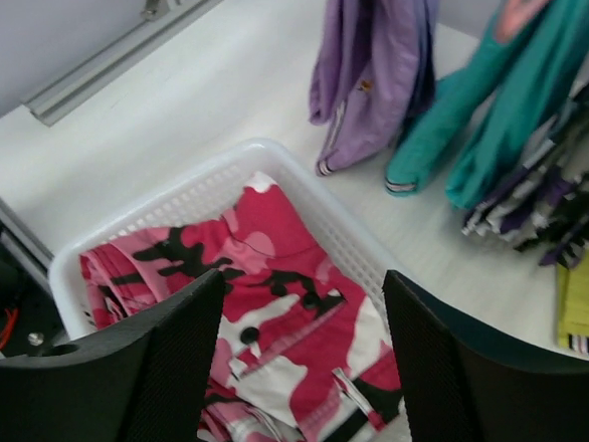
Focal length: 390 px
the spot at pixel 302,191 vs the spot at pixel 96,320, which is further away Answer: spot at pixel 302,191
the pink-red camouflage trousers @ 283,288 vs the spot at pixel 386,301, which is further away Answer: pink-red camouflage trousers @ 283,288
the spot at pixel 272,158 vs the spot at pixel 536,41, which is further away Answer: spot at pixel 272,158
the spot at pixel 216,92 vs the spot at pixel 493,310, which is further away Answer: spot at pixel 216,92
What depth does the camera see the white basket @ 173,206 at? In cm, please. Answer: 41.7
